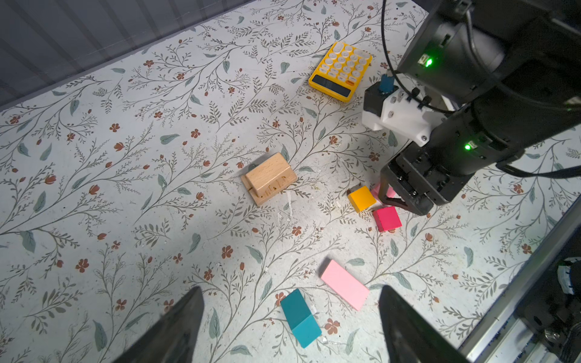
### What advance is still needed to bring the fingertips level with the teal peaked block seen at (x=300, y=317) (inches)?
3.6 inches

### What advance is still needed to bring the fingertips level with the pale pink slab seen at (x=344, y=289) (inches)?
4.6 inches

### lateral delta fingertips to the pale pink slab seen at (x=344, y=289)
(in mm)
right 72 millimeters

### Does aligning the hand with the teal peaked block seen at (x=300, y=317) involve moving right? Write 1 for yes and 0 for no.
1

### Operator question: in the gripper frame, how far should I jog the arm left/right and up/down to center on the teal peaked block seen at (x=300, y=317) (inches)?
right 0.5 inches, down 6.3 inches

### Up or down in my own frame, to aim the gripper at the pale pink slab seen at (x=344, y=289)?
down

